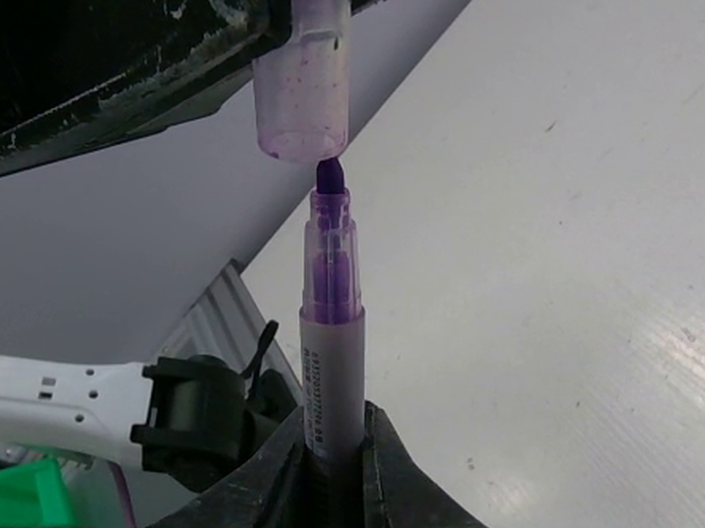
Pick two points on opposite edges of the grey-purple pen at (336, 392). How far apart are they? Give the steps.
Physical size ≈ 1.0 cm
Endpoints: (304, 392), (363, 392)
Size in pixels = 363 - 304 = 59 px
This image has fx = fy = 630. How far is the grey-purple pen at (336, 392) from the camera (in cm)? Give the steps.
Distance = focal length * physical size / size in pixels = 630 * 1.0 / 59 = 10.7 cm
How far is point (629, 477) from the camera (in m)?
0.362
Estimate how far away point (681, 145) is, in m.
0.426
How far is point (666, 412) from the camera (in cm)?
36.4
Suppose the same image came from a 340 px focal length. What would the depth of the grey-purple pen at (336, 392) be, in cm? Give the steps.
Distance = focal length * physical size / size in pixels = 340 * 1.0 / 59 = 5.8 cm
